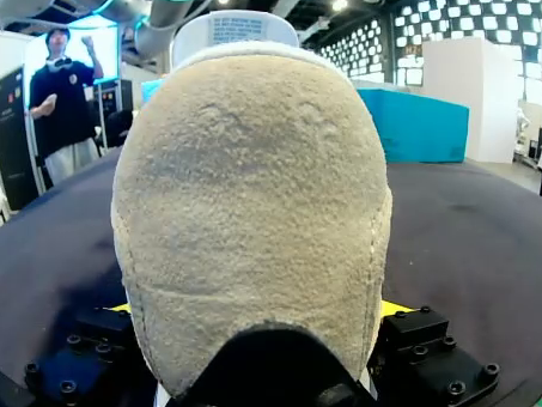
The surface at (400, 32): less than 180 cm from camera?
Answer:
no
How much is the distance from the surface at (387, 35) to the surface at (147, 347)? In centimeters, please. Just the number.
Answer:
682.8
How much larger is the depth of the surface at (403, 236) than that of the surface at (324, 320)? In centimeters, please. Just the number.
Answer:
15.0
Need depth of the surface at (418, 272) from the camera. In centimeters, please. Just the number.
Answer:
15.8
